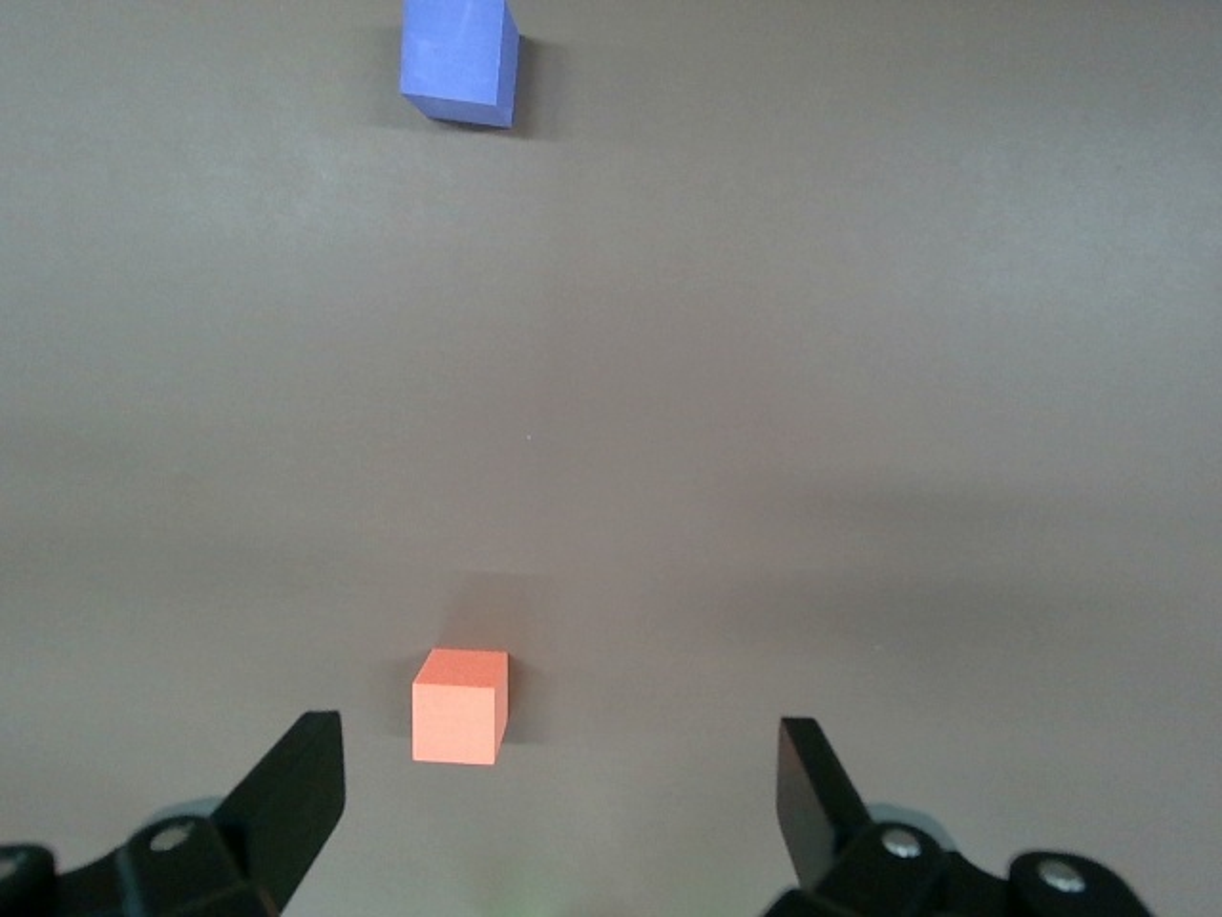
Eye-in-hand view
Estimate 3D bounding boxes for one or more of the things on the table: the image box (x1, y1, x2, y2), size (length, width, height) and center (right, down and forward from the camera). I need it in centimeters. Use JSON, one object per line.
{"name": "orange cube", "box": [412, 648, 508, 764], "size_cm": [6.6, 6.4, 6.1], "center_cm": [-11.0, 18.4, 56.2]}

